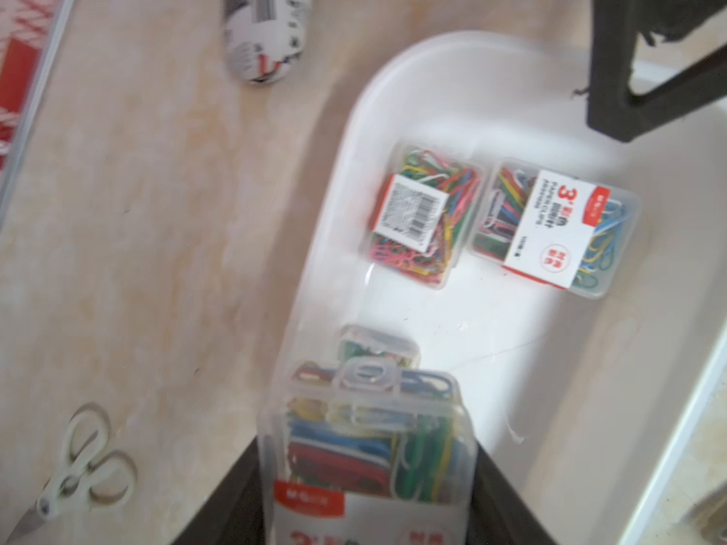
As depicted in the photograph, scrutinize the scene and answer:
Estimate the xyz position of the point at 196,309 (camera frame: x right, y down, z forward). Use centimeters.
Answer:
(-13.3, 2.7, 25.9)

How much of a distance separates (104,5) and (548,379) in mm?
422

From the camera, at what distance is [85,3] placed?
27.0 cm

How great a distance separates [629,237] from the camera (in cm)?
17.5

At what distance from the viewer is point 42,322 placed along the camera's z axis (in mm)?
308

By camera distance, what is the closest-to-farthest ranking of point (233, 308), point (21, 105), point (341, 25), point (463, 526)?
point (463, 526), point (341, 25), point (233, 308), point (21, 105)

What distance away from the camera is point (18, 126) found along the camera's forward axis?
31.4 centimetres

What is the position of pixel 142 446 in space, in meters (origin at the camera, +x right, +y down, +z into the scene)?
(-0.191, 0.141, 0.283)

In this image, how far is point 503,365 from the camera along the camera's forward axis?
0.195 metres

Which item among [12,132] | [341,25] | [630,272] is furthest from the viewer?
[12,132]

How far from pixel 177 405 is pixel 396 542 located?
258mm

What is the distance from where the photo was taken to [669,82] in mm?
95

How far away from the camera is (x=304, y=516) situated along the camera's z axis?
76mm

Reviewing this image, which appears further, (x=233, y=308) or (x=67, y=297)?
(x=67, y=297)

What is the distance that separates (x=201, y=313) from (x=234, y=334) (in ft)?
0.110

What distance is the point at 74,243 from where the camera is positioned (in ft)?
0.953

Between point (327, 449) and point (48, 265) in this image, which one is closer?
point (327, 449)

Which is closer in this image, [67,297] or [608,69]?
[608,69]

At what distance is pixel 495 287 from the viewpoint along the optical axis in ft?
0.632

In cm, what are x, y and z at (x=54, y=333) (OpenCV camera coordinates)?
(-29.1, 5.3, 30.5)

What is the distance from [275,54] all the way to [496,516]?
22.6cm

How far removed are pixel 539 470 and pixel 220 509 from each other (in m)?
0.192

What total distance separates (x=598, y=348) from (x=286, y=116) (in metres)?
0.236
